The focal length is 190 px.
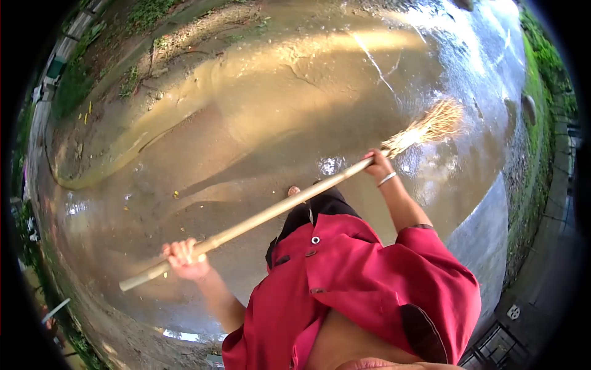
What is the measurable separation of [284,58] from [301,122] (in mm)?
551

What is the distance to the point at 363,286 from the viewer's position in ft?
0.67

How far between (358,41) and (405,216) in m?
1.59

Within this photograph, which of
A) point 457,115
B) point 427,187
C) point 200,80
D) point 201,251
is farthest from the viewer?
point 427,187

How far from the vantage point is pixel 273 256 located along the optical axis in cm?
49.6

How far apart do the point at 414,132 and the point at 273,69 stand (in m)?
1.08

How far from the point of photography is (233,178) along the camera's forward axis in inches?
50.89

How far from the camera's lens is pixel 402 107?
51.37 inches

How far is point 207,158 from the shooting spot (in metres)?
1.26

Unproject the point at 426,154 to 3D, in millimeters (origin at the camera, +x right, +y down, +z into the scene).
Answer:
(1070, -280, 1347)

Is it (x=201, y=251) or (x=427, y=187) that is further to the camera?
(x=427, y=187)

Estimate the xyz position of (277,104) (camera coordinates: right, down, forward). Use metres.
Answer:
(-0.162, -0.581, 1.232)

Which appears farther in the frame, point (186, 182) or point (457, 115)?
point (186, 182)

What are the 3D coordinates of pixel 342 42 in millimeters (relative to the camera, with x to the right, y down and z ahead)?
(346, -1197, 1204)

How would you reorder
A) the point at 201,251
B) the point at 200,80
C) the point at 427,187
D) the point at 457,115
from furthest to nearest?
1. the point at 427,187
2. the point at 200,80
3. the point at 457,115
4. the point at 201,251

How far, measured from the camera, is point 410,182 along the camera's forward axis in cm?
138.5

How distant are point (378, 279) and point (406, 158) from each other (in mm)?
1421

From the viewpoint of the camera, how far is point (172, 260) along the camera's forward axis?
30.4 cm

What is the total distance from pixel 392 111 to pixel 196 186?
1.63m

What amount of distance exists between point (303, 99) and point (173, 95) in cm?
109.9

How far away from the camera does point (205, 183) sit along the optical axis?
1.30 m

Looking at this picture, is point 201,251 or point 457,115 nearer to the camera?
point 201,251

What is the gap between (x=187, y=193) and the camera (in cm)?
129.9
